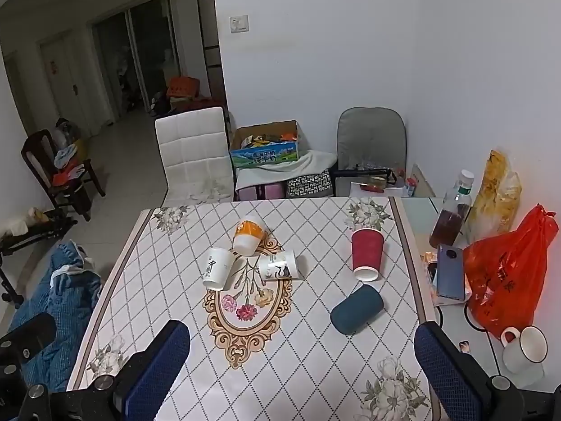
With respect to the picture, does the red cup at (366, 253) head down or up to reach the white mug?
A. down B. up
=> A.
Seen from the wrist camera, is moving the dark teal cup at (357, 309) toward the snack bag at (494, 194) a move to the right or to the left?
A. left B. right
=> B.
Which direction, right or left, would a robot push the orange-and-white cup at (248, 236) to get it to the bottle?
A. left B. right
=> B.
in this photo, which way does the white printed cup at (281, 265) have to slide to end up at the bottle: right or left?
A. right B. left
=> A.
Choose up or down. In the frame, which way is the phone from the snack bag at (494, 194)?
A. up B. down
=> B.
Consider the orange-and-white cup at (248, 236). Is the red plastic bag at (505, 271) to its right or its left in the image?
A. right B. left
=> A.
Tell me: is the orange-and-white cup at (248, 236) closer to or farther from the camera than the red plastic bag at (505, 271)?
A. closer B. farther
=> B.
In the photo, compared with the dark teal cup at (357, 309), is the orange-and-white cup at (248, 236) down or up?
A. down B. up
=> B.
